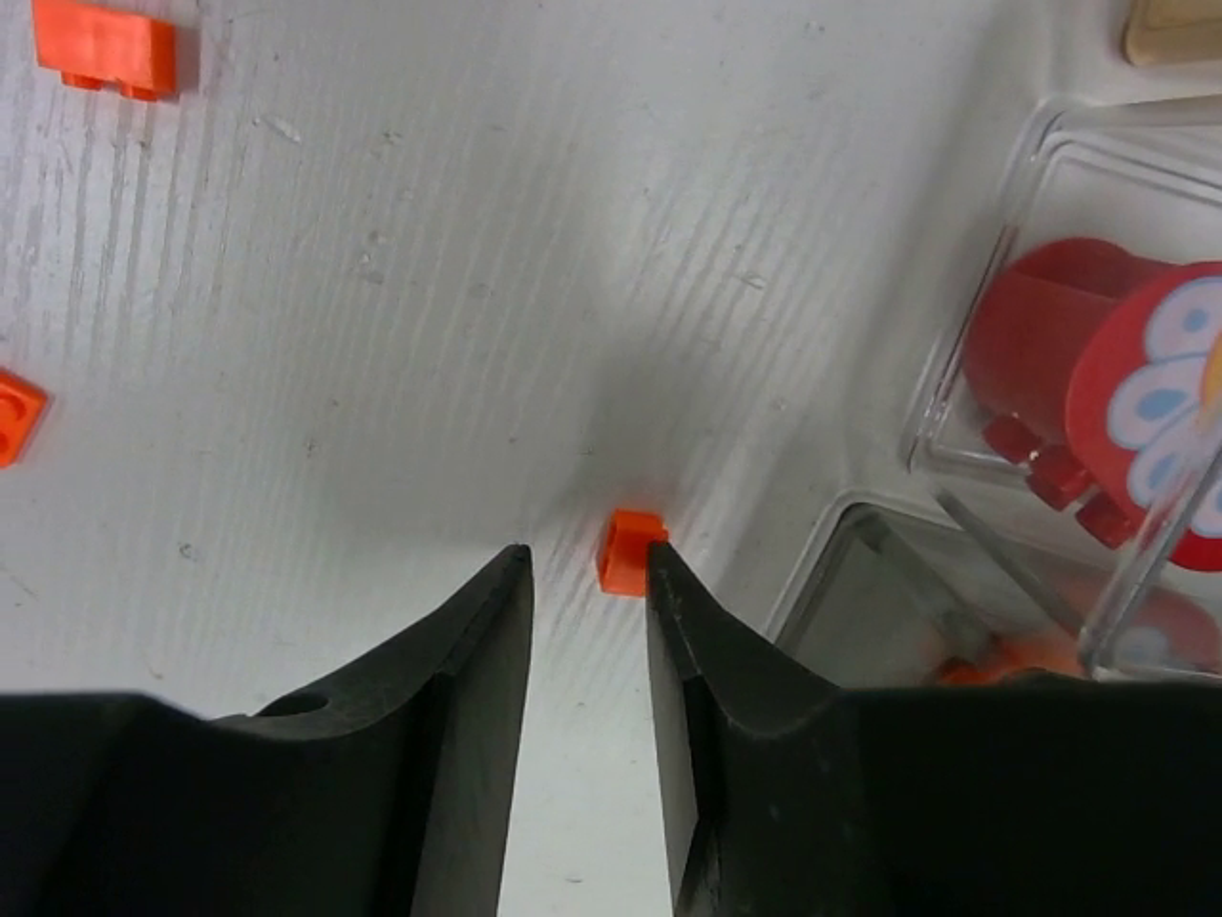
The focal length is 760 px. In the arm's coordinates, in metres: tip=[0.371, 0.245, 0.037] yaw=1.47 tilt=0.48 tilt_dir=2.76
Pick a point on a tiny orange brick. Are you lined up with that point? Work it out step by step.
Tiny orange brick: at (631, 551)
Spot straight below the gripper: (583, 537)
Gap right in the picture ~ 0.009 m
Gap up in the picture ~ -0.001 m
Picture right, in the arm's axes = (cos(yaw), sin(yaw)) = (cos(1.47), sin(1.47)) = (0.101, 0.995)
Picture up, in the arm's axes = (-sin(yaw), cos(yaw)) = (-0.995, 0.101)
Move = gap right * picture right + gap up * picture up = 0.009 * (0.101, 0.995) + (-0.001) * (-0.995, 0.101) = (0.002, 0.009) m
Goal = tip + move = (0.371, 0.245) + (0.002, 0.009) = (0.373, 0.254) m
Length of the move = sqrt(0.002**2 + 0.009**2) = 0.009 m
Lined up (within 0.02 m)? 0.009 < 0.02, so yes
